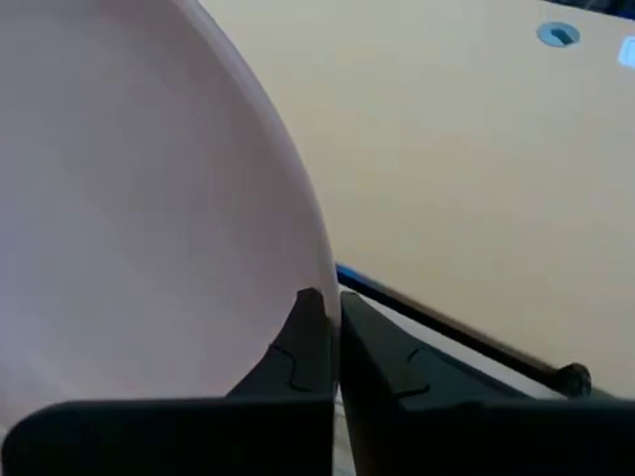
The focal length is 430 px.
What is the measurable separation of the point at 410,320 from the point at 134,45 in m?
0.478

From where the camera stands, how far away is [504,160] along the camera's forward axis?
0.677 meters

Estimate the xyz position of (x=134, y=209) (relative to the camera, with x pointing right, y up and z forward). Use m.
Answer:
(-0.061, 0.009, 0.140)

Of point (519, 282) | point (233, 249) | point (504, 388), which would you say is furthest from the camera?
point (519, 282)

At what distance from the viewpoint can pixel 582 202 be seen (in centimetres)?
62.9

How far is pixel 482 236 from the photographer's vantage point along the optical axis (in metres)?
0.605

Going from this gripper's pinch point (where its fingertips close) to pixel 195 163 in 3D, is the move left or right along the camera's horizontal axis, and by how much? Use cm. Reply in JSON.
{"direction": "left", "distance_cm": 4.0}

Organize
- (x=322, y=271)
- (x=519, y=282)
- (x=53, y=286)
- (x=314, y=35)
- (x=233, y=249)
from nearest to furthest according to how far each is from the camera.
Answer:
1. (x=322, y=271)
2. (x=233, y=249)
3. (x=53, y=286)
4. (x=519, y=282)
5. (x=314, y=35)

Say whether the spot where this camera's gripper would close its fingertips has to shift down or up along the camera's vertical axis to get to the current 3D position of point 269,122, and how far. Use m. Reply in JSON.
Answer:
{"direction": "up", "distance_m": 0.044}

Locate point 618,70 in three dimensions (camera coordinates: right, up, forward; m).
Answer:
(0.530, 0.295, 0.777)

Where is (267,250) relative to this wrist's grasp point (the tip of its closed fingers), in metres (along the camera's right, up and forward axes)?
(-0.019, 0.016, 0.011)

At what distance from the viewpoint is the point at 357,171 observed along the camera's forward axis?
0.678 metres

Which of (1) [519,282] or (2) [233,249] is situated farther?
(1) [519,282]

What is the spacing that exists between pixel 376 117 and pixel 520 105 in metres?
0.245

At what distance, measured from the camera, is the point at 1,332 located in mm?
174

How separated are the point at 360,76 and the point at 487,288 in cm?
45.9

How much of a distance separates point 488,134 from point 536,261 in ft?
0.777

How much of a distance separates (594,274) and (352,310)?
0.592 m

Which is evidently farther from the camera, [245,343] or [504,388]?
[504,388]

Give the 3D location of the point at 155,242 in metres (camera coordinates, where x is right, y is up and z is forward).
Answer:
(-0.055, -0.002, 0.143)

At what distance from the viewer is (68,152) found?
5.38 inches

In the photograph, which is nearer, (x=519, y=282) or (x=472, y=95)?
(x=519, y=282)

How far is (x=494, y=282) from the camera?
567mm

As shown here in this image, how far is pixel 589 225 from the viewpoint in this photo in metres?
0.608

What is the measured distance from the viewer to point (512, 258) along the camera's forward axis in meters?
0.584

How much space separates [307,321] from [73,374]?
140 millimetres

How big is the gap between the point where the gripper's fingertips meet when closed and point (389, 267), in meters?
0.483
